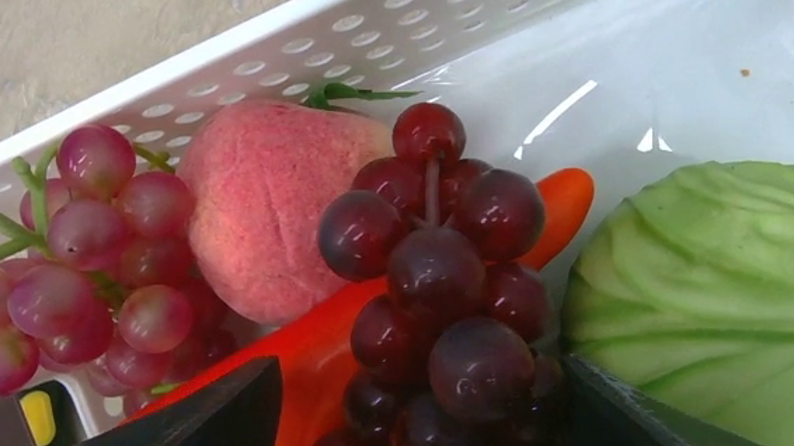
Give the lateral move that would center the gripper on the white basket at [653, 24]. Right by 0.082m
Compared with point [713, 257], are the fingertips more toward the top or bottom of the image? Bottom
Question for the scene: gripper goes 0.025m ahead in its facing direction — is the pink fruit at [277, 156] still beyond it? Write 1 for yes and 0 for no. 1
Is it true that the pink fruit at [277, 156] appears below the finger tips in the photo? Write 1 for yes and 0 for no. 0
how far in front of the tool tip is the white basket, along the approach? 0.114m
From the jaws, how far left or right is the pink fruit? Left by 0.037m
